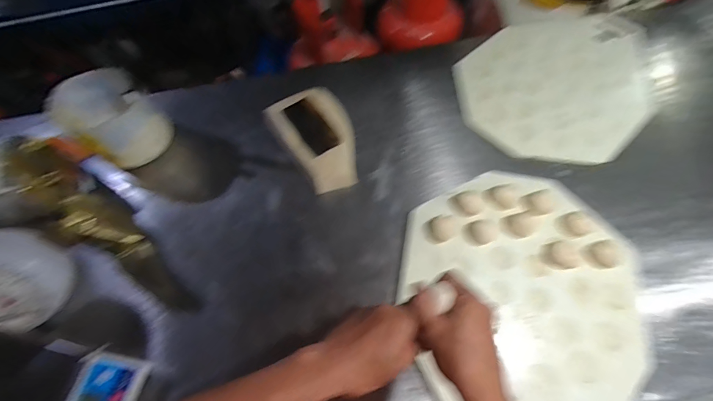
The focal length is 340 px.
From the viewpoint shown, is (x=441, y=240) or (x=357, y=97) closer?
(x=441, y=240)

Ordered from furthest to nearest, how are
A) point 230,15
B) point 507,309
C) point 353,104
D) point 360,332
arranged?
point 230,15, point 353,104, point 507,309, point 360,332

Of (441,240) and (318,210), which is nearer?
(441,240)

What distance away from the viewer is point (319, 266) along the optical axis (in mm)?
646

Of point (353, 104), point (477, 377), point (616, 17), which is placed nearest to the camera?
point (477, 377)

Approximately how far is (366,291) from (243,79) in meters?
0.613

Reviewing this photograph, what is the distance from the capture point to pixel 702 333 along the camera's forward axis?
0.556 meters

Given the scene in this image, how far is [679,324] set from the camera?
0.562 m

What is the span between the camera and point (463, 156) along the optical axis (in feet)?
2.392

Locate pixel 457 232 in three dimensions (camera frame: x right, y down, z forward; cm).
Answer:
(18.9, 6.0, 62.7)

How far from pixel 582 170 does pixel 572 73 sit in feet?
0.884

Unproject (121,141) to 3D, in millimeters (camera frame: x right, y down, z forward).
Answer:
(-471, -118, 681)

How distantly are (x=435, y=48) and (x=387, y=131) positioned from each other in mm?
388

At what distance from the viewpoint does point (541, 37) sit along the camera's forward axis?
0.871 meters

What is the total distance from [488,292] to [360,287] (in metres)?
0.226

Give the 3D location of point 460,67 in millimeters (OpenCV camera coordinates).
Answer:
(255, -326, 831)

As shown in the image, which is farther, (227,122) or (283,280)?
(227,122)

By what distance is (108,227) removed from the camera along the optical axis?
61.1 cm

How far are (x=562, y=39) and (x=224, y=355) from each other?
1050 mm

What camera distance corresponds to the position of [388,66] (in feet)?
2.960

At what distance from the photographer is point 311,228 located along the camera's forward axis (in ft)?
2.238

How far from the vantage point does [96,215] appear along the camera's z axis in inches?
23.08

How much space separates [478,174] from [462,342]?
0.449 meters
